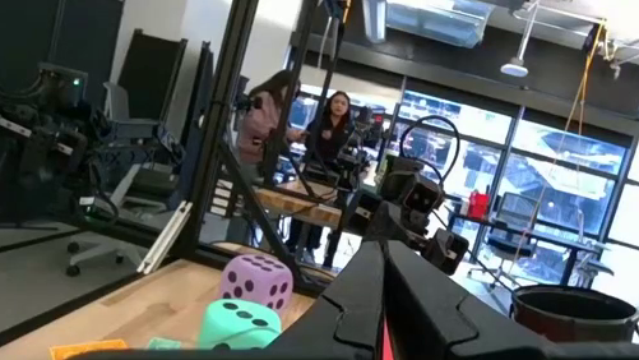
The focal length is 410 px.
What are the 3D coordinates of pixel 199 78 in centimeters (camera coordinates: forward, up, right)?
(385.1, 90.4, -106.3)

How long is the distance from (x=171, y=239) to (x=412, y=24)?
13.985 ft

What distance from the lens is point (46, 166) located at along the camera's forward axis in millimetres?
768

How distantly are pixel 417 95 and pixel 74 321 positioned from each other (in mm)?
4535

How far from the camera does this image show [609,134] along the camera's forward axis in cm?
425.2

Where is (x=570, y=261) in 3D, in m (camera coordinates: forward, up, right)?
(4.204, -0.863, 2.683)

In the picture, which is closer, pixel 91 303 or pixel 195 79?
pixel 91 303

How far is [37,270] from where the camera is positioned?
2.37 metres

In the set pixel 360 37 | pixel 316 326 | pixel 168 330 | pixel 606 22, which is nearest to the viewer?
pixel 316 326

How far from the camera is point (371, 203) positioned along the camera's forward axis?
1.901 feet

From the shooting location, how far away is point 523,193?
4.44 metres

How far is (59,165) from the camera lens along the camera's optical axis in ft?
2.56

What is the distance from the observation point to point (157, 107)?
3.62 metres

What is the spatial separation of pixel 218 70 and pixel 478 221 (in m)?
4.00

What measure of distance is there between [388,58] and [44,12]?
3175 millimetres

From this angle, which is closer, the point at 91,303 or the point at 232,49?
the point at 91,303

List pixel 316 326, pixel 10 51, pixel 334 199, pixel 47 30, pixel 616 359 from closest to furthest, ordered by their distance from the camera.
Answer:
pixel 616 359 < pixel 316 326 < pixel 334 199 < pixel 10 51 < pixel 47 30

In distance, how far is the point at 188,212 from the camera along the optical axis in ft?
2.55

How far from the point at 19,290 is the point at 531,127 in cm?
456.6

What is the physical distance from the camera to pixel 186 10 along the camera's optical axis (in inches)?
147.52

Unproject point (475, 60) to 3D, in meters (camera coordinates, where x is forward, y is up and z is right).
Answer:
(4.510, 1.315, 1.719)

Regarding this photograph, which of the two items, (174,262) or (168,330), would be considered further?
(174,262)

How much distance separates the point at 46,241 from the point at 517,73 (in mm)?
4324
